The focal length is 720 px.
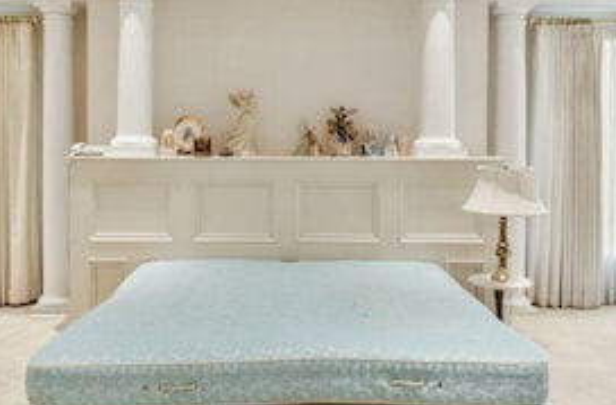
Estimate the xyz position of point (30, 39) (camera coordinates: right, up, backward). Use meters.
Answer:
(-1.95, 1.15, -4.89)

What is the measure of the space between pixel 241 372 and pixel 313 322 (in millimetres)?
448

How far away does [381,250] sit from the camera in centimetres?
436

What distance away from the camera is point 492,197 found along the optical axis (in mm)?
3690

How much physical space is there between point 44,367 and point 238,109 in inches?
102

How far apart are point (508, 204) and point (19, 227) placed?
329 centimetres

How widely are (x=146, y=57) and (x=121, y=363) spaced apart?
2518 mm

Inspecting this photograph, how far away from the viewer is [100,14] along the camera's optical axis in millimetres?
4578

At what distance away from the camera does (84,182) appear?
14.0 ft

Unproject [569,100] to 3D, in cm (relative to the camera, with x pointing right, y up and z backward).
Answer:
(184, 73, -510)

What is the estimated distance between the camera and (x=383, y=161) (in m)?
4.30

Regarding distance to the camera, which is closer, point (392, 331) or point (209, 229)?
point (392, 331)

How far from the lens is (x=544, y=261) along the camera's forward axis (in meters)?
5.15

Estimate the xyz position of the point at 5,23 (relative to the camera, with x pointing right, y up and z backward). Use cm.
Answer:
(-213, 126, -489)

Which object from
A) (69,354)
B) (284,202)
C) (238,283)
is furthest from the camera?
(284,202)

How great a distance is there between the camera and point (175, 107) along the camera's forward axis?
15.5ft

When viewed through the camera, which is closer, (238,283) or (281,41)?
(238,283)

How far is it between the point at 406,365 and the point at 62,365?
1142mm

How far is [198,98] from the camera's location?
472cm

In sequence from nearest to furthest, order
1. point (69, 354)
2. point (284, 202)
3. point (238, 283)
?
point (69, 354) → point (238, 283) → point (284, 202)

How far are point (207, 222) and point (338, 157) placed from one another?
904 millimetres

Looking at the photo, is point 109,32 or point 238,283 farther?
point 109,32

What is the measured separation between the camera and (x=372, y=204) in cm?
436
